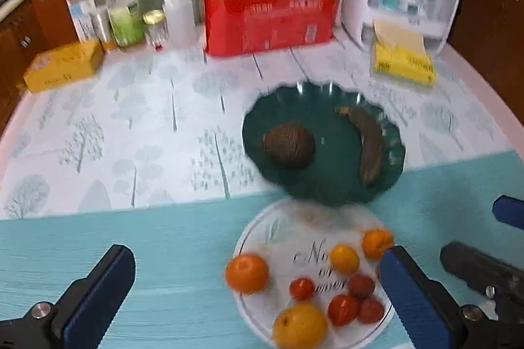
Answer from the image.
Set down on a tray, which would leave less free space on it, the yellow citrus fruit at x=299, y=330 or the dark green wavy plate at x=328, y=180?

the dark green wavy plate

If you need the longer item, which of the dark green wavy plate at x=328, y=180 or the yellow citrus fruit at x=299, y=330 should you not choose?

the yellow citrus fruit

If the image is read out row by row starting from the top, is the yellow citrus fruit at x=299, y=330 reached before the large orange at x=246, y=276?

no

